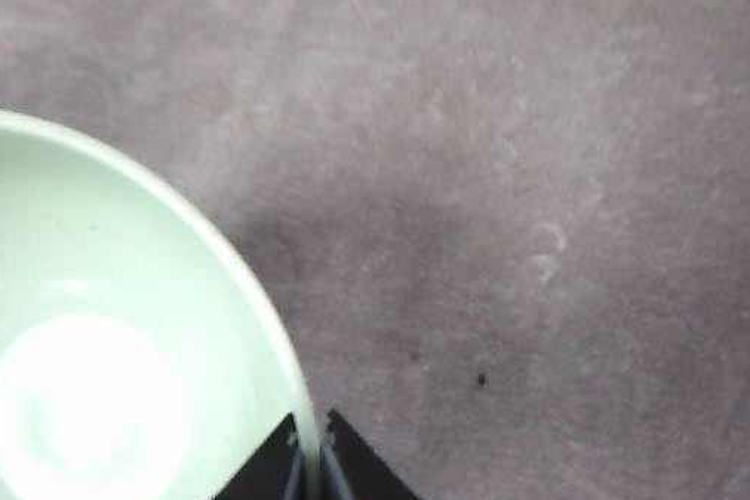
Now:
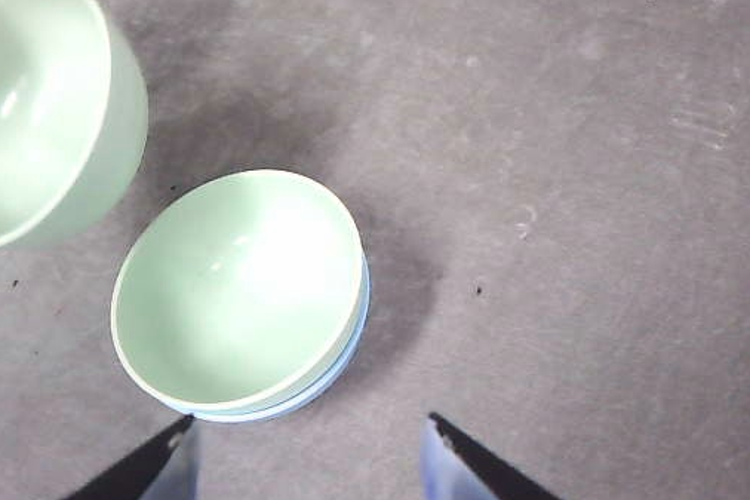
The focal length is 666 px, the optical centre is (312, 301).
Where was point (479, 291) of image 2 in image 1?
[482, 381]
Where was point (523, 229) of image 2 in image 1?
[546, 265]
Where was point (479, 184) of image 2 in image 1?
[465, 192]
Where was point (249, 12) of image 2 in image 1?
out of view
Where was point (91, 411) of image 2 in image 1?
out of view
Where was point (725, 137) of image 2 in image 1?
out of view
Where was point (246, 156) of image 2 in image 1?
hidden
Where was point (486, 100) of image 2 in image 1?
[465, 47]
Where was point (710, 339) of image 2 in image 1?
out of view
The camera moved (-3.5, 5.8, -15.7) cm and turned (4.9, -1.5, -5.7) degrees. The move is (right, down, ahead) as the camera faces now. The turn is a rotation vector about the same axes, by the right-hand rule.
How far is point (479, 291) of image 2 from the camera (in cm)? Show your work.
Same point in image 1: (482, 381)
Lens distortion: small
Without the rotation = (482, 381) rotated by (-4.9, 1.5, 5.7) degrees = (492, 458)
Shift in y = 458 - 291 = 167 px
Pixels from centre = 458 - 301 = 157 px
Depth = (focal length * move down - pixels from centre * move ahead) / shift = (666 * 5.8 - 157 * (-15.7)) / 167 = (3862.8 - (-2464.9)) / 167 = 6327.7 / 167 = 37.9 cm
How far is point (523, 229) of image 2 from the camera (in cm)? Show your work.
Same point in image 1: (546, 265)
Lens distortion: small
Without the rotation = (546, 265) rotated by (-4.9, 1.5, 5.7) degrees = (565, 346)
Shift in y = 346 - 229 = 117 px
Pixels from centre = 346 - 301 = 45 px
Depth = (focal length * move down - pixels from centre * move ahead) / shift = (666 * 5.8 - 45 * (-15.7)) / 117 = (3862.8 - (-706.5)) / 117 = 4569.3 / 117 = 39.1 cm
